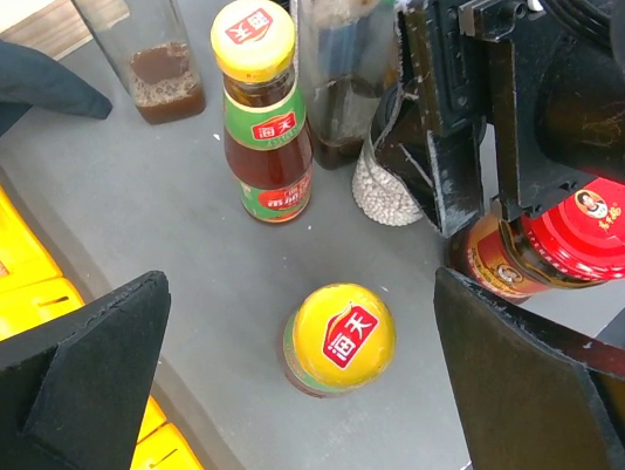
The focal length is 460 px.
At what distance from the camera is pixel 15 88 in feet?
0.938

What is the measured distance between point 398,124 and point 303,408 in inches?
7.99

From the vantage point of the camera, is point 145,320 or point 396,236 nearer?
point 145,320

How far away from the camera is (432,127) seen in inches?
6.52

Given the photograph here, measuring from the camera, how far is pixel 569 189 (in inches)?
7.35

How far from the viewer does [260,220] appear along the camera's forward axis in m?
0.350

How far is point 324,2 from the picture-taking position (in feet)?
0.886

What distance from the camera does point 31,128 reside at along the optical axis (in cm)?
36.4

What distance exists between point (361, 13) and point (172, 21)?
121 millimetres

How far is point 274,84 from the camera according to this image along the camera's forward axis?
7.44 inches

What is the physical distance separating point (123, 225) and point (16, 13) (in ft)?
0.591

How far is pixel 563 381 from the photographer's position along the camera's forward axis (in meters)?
0.077

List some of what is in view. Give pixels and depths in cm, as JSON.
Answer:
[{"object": "yellow-capped sauce bottle", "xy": [340, 336], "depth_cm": 14.2}]

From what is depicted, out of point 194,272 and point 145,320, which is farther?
point 194,272

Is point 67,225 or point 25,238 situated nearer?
point 25,238

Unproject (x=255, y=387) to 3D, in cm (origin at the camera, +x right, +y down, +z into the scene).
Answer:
(-4.0, 10.5, 31.8)

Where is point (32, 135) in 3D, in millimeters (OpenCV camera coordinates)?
(-230, -82, 362)
